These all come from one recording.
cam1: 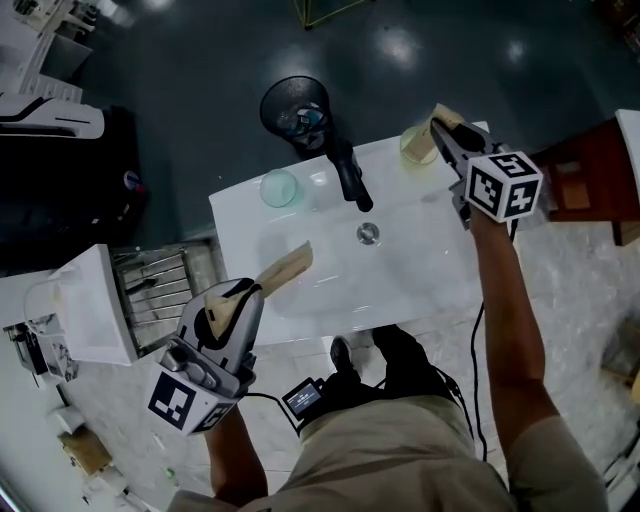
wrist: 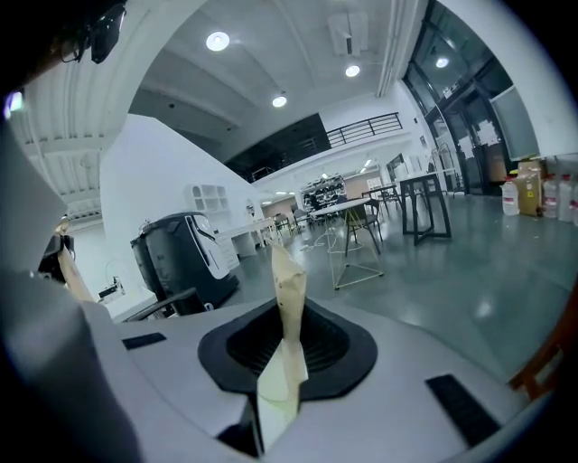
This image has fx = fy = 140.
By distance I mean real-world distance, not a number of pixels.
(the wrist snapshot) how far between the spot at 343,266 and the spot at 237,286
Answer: 1.37 m.
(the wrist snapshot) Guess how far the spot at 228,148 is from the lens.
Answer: 6.37 m.
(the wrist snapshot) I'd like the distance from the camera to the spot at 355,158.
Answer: 5.47 m.
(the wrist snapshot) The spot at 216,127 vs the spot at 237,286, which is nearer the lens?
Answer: The spot at 237,286.
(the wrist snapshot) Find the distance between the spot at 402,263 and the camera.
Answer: 1.03 m.
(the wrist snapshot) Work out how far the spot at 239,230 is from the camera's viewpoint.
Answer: 2.93 m.
